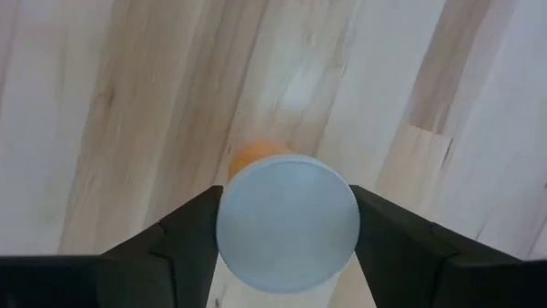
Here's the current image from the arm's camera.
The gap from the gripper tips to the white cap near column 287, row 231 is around 0.019 meters.
